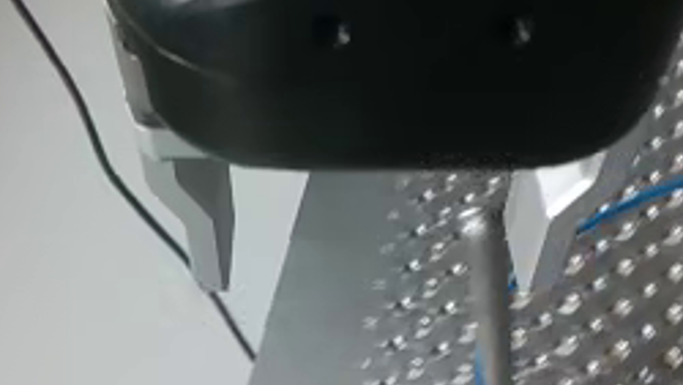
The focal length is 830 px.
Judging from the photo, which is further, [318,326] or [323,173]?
[323,173]

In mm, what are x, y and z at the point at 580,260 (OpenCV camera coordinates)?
(106, 30, 371)

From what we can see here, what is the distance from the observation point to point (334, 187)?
0.42m

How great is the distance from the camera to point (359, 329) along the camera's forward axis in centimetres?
37.0

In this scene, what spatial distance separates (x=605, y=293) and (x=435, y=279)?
72mm

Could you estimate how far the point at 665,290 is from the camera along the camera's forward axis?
0.35 metres

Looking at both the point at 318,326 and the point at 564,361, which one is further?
the point at 318,326

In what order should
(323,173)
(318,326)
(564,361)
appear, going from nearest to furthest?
(564,361)
(318,326)
(323,173)

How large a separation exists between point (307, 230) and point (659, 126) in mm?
175

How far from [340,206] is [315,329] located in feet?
0.22

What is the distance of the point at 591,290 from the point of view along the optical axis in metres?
0.36

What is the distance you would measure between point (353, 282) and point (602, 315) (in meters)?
0.11

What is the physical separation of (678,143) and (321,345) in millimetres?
191

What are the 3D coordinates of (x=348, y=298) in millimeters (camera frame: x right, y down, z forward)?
(3, 49, 380)

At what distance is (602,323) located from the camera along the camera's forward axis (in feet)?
1.15

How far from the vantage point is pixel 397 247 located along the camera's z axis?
0.39 metres

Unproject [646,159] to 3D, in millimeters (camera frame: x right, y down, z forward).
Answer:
(141, -15, 395)

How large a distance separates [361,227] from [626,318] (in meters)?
0.13

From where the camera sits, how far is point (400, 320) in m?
0.37

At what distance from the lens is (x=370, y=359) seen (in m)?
0.36

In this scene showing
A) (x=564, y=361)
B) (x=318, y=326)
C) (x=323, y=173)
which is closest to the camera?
(x=564, y=361)

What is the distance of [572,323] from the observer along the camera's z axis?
353 millimetres
